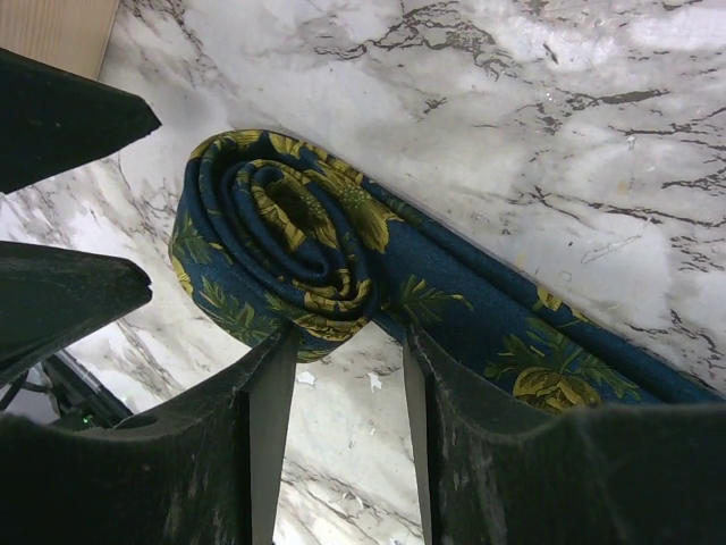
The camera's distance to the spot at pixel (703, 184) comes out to 10.3 cm.
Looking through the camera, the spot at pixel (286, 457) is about 24.7 cm away.
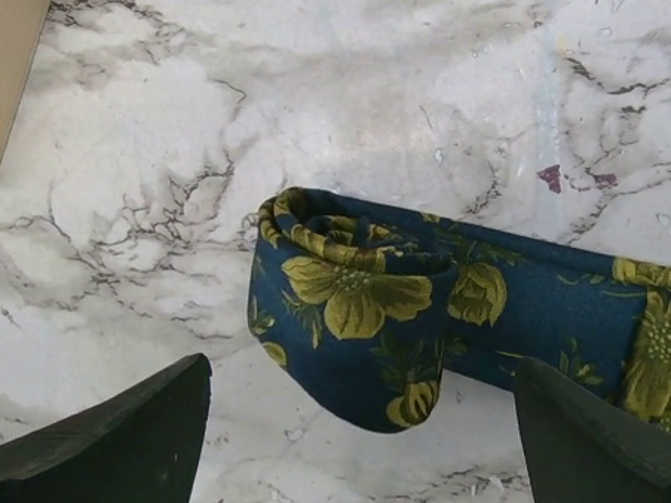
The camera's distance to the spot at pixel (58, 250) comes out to 27.2 cm.
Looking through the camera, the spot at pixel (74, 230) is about 26.8 cm away.
